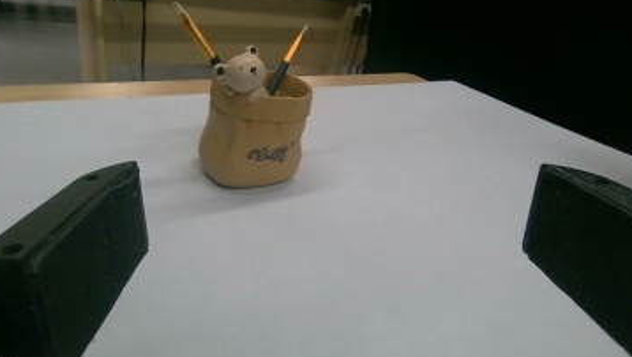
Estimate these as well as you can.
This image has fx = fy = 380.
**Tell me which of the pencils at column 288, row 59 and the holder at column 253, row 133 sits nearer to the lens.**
Should be the holder.

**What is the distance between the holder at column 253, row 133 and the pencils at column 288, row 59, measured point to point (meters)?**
roughly 0.083 meters

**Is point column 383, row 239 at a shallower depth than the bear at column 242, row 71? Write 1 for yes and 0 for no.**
0

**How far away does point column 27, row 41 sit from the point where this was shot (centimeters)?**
It's roughly 244.5 centimeters from the lens.

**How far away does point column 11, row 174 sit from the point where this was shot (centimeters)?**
Around 25.5 centimeters.

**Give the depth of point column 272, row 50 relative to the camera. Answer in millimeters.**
That's 1821 millimeters.

